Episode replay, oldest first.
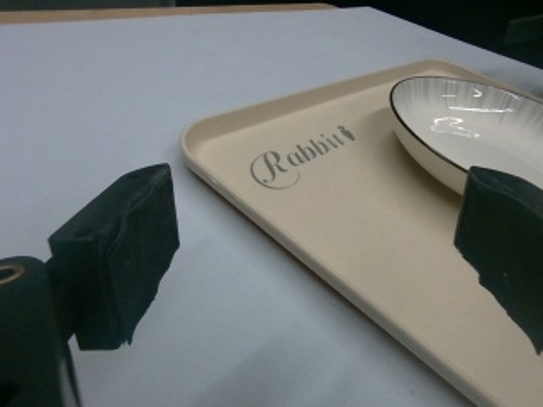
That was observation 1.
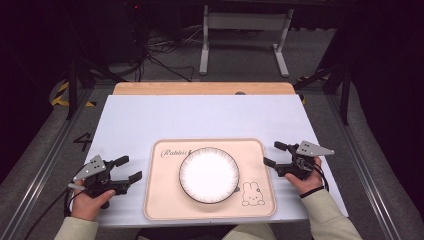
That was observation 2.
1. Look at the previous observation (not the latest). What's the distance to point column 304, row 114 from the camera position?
281 mm.
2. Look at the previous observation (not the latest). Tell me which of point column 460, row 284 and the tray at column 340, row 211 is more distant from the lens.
The tray at column 340, row 211.
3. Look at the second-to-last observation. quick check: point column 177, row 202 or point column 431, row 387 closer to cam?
Point column 431, row 387.
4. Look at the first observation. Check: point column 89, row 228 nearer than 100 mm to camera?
Yep.
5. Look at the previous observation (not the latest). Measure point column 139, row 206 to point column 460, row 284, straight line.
152 mm.
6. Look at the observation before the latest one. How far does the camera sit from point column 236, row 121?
243 mm.
